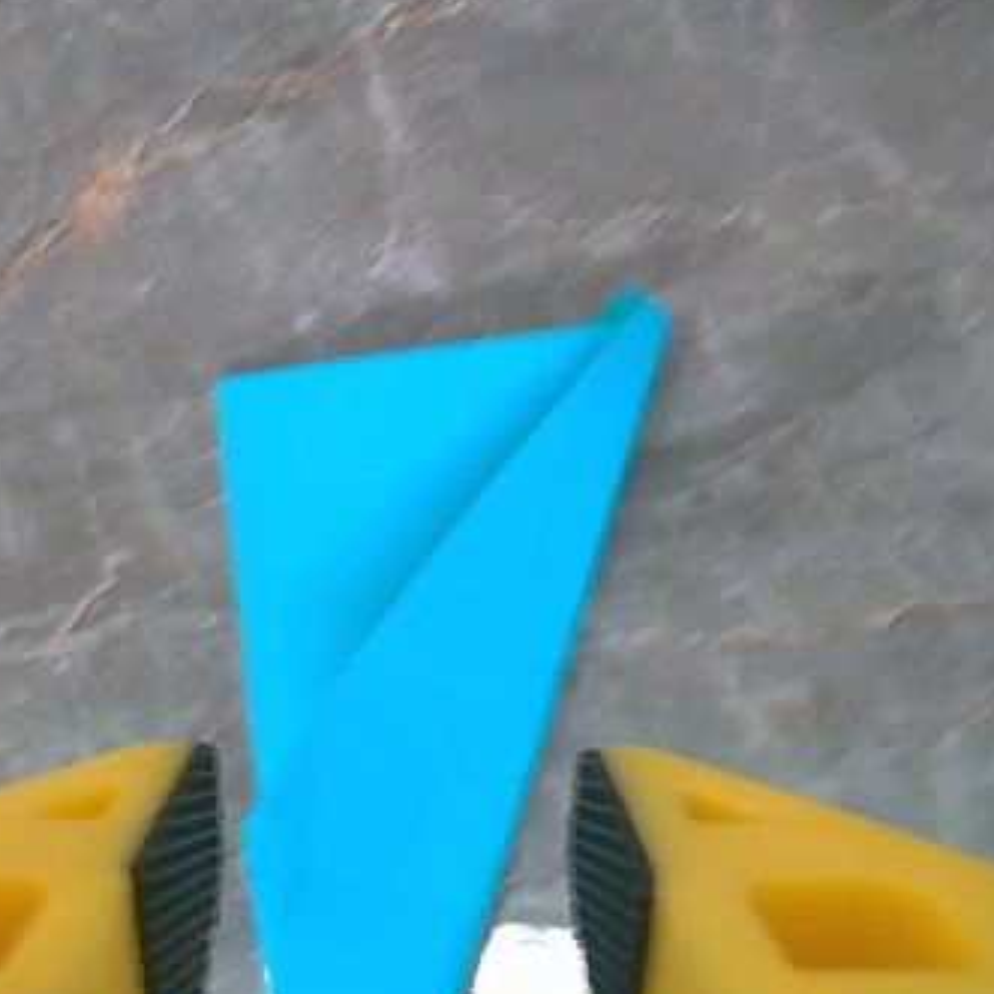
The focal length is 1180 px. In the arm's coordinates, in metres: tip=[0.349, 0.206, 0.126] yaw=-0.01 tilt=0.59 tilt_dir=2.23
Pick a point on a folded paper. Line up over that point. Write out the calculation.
Folded paper: pixel (430, 605)
Where the gripper would land: (654, 563)
Offset right in the picture ≈ -0.038 m
Offset up in the picture ≈ -0.009 m
Picture right, in the arm's axes = (cos(yaw), sin(yaw)) = (cos(-0.01), sin(-0.01)) = (1.000, -0.010)
Picture up, in the arm's axes = (-sin(yaw), cos(yaw)) = (0.010, 1.000)
Move = offset right · picture right + offset up · picture up = -0.038 · (1.000, -0.010) + (-0.009) · (0.010, 1.000) = (-0.038, -0.009) m
Target = tip + move = (0.349, 0.206) + (-0.038, -0.009) = (0.311, 0.197) m
Distance to move = √((-0.038)² + (-0.009)²) = 0.039 m
Lined up before moving (within 0.02 m)? 0.039 ≥ 0.02, so no
